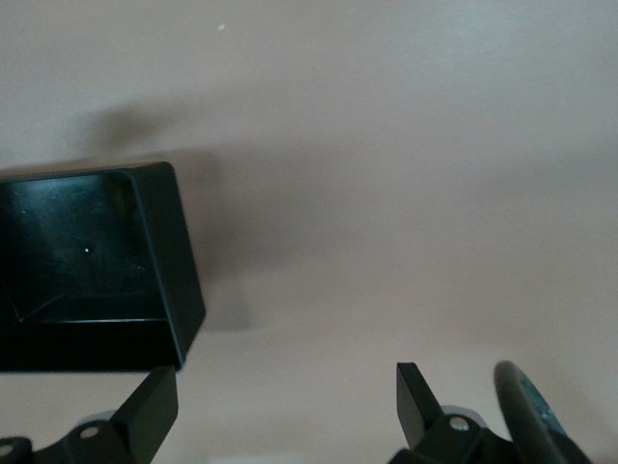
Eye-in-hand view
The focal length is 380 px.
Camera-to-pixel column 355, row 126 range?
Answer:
41.1 cm
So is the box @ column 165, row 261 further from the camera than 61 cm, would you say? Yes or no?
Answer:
No
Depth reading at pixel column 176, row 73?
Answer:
41.3 cm
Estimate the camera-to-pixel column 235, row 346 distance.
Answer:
53.7 cm
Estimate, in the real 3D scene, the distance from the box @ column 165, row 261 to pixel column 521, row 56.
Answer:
41.9 cm
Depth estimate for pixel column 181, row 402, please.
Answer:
58.0 cm
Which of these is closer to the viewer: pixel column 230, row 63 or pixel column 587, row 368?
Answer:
Pixel column 230, row 63
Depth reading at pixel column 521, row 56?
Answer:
36.9 cm
